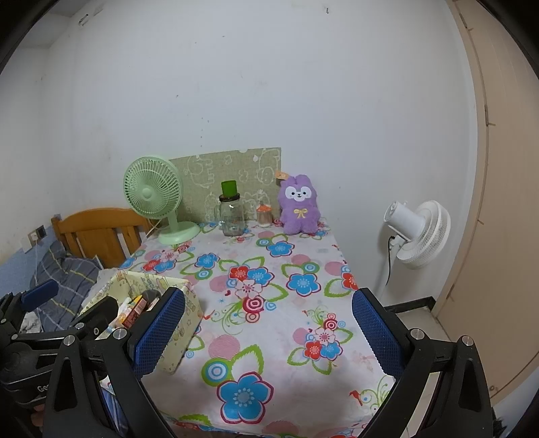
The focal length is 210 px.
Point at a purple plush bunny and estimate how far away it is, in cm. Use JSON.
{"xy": [300, 206], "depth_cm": 68.5}
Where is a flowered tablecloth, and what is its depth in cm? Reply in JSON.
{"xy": [270, 293], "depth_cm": 44.8}
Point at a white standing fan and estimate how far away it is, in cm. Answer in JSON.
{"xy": [418, 232], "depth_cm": 62.7}
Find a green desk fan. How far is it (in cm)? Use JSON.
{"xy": [155, 202], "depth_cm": 58.5}
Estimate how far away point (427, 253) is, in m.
0.558
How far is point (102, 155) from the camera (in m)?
0.713
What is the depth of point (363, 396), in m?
0.209
